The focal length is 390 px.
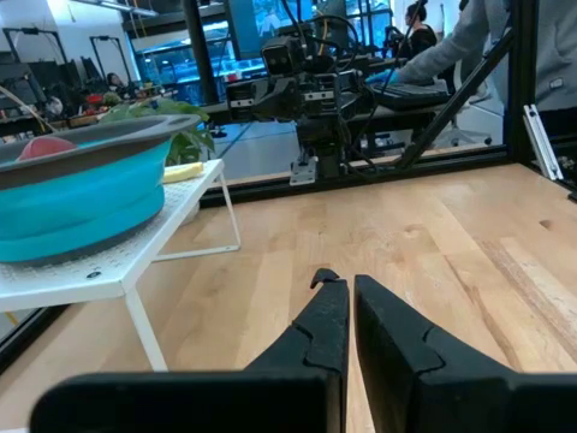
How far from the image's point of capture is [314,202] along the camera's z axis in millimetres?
720

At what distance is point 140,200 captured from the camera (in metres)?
0.311

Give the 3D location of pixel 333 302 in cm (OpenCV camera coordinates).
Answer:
(1.0, 1.9, 8.6)

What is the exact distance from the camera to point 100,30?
184.97 inches

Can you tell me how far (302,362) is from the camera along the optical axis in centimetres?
6.1

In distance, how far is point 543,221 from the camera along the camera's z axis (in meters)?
0.499

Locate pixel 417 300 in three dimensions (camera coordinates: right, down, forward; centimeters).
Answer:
(13.6, 8.8, 40.0)

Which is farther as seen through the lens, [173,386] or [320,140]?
[320,140]

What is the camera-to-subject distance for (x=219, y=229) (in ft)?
2.244

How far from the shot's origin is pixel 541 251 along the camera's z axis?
1.427 ft

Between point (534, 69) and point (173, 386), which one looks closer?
point (173, 386)

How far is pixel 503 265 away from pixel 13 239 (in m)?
0.458

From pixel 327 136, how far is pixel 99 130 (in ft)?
1.386

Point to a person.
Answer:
(548,43)

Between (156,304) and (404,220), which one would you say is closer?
(156,304)

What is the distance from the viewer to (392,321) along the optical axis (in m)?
0.075

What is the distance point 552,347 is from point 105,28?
217.84 inches

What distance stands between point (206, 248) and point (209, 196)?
8.77 inches
